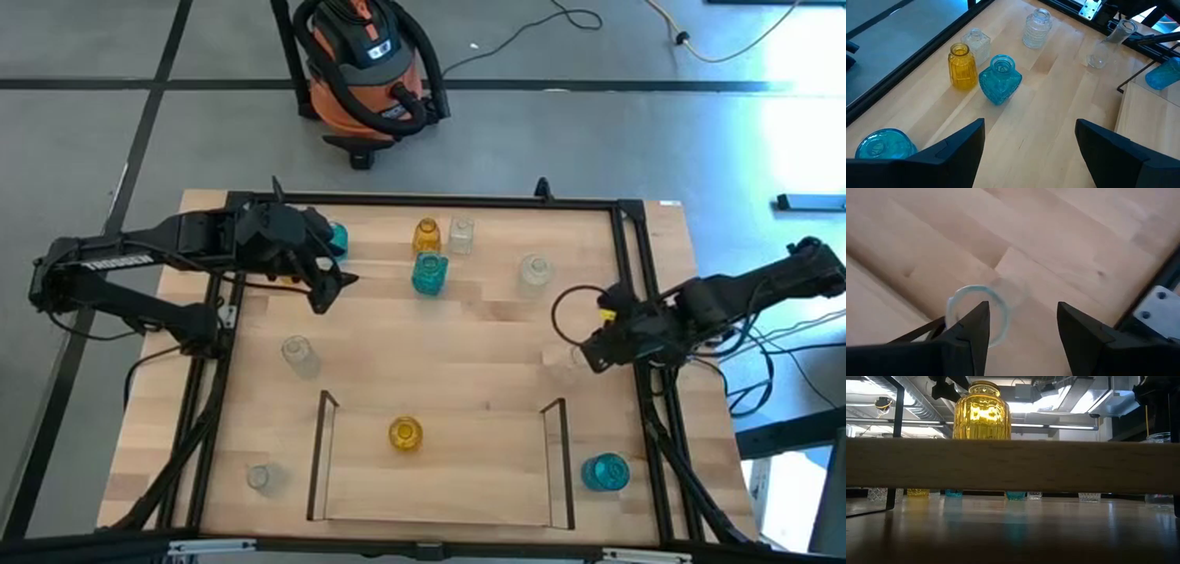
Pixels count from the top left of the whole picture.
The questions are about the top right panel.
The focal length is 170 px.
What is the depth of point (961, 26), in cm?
50.7
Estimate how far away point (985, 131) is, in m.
0.377
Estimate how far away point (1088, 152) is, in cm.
9.1
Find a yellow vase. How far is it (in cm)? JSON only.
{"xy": [962, 65], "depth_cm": 35.1}
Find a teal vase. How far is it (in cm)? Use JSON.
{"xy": [1000, 79], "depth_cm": 32.6}
